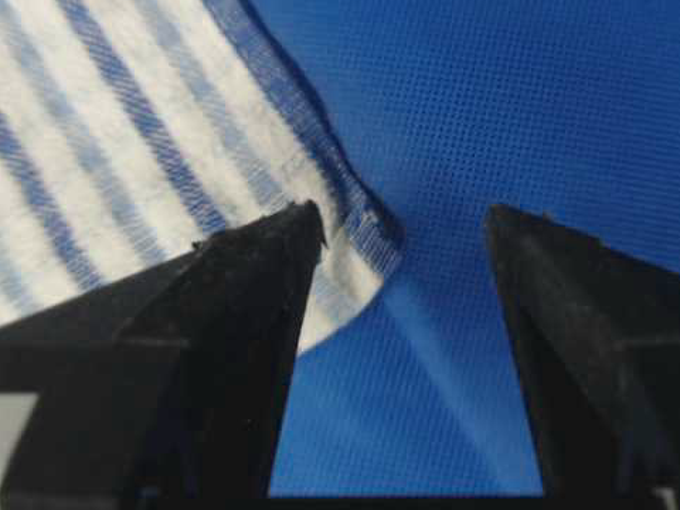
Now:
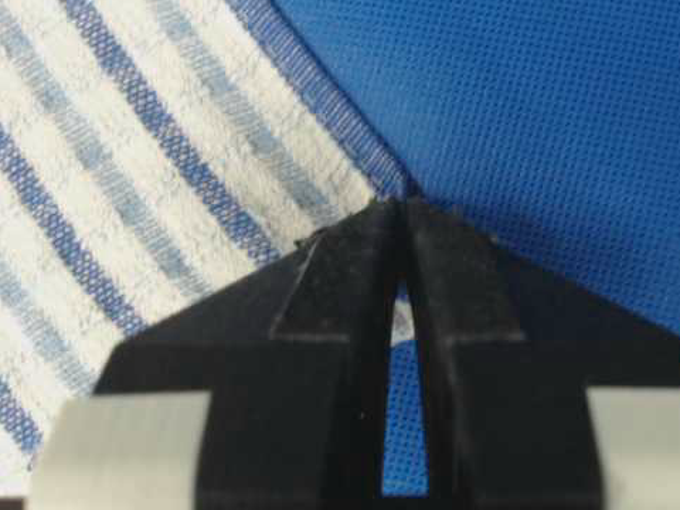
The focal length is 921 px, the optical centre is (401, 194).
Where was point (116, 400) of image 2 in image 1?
moved
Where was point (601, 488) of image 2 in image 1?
on the gripper
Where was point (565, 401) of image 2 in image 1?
on the gripper
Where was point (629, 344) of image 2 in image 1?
on the gripper
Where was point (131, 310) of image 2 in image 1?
hidden
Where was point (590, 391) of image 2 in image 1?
on the gripper
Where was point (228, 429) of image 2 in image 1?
on the gripper
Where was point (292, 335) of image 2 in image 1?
on the gripper
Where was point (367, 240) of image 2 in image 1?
on the gripper
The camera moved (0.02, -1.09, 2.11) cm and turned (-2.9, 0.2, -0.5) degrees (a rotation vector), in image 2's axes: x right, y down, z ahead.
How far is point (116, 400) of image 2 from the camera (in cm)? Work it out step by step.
Match in image 1: it moved, so can't triangulate
Depth by eye ~ 7.9 cm
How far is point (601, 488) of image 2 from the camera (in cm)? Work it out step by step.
Match in image 1: it moves with the camera, so can't triangulate
Depth by eye ~ 7.8 cm
